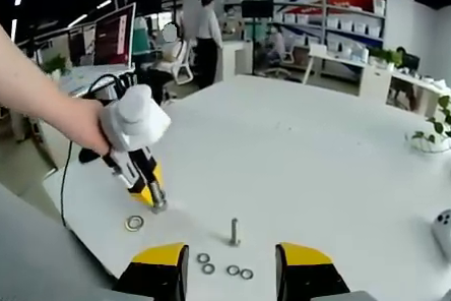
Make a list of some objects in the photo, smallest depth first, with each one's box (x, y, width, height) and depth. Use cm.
small metal ring: [125, 216, 19, 16]; 34.3 cm
computer monitor: [93, 3, 42, 63]; 66.2 cm
green potted plant: [41, 54, 27, 26]; 225.6 cm
white office chair: [155, 41, 39, 44]; 263.7 cm
computer monitor: [241, 0, 32, 18]; 349.8 cm
computer monitor: [68, 28, 17, 38]; 401.9 cm

